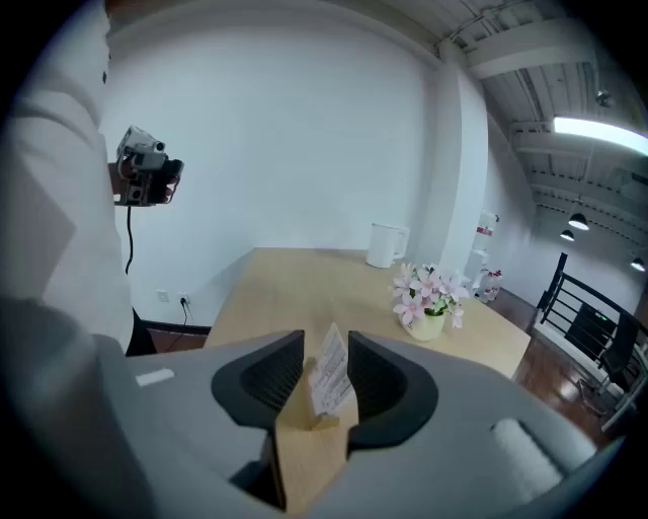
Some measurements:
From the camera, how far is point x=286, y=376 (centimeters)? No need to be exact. 8
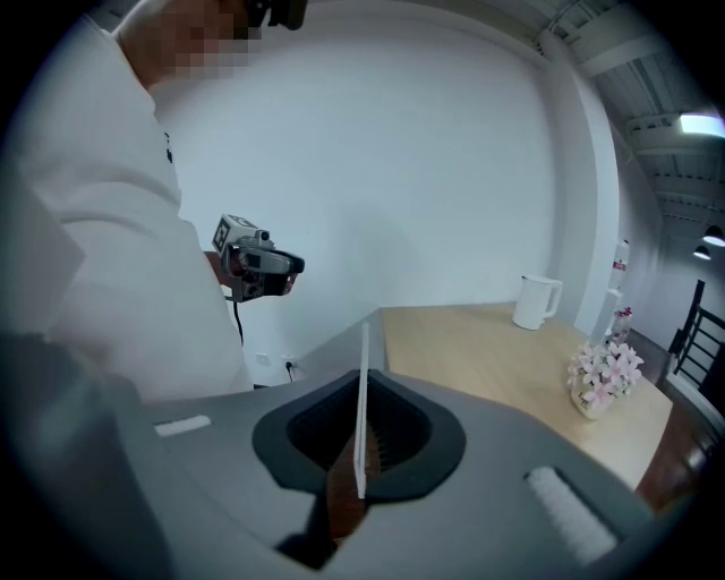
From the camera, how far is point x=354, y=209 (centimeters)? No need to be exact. 75
